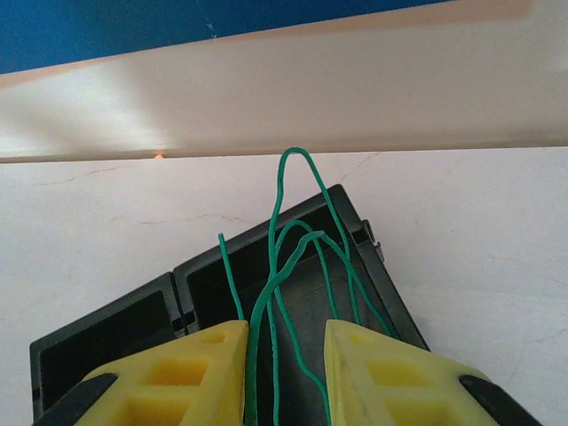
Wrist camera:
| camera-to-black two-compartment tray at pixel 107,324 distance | 239 mm |
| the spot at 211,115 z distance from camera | 289 mm |
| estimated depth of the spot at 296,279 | 273 mm |
